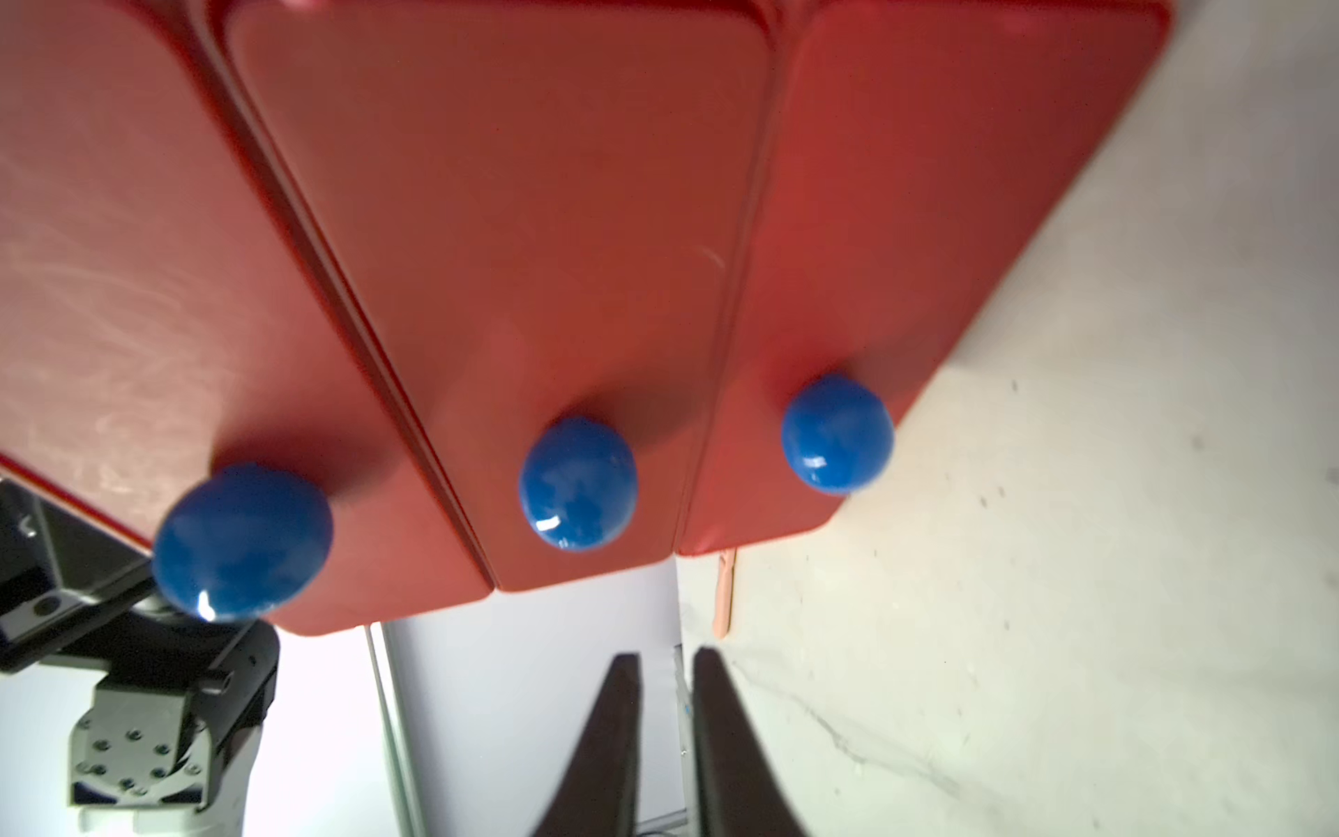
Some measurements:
1. I need to know which is nearer the camera, the knob or the cabinet.
a: the cabinet
b: the knob
a
2. Compute the norm of the vector from the cabinet @ (506,217) to the knob @ (579,481).
a: 3.9in
b: 12.6in
c: 7.0in
d: 2.2in
d
3. How much jaw opening does the knob require?
a: 0.6in
b: 0.3in
c: 1.1in
c
